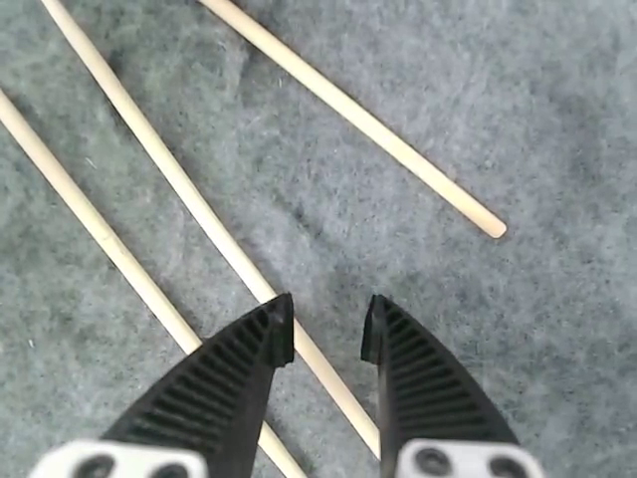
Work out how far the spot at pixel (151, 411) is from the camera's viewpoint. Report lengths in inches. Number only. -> 3
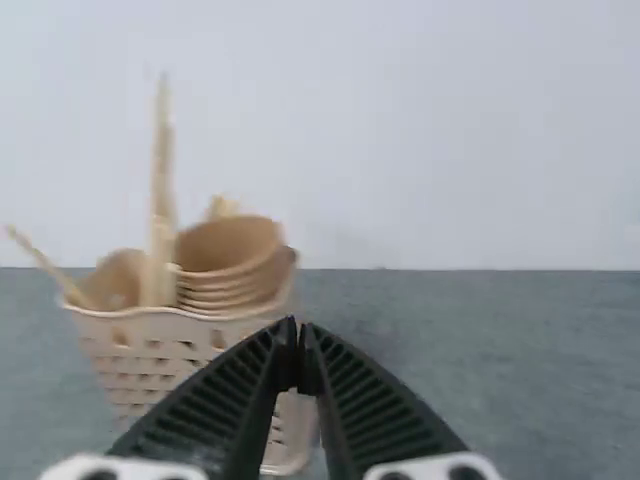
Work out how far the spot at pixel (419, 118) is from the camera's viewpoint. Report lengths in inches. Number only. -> 19
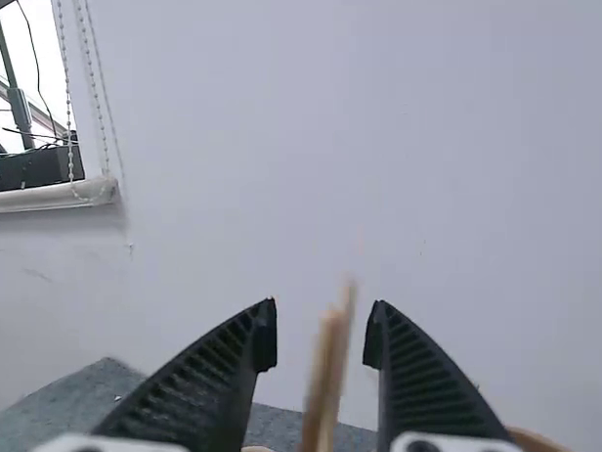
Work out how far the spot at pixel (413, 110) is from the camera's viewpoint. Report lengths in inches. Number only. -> 14
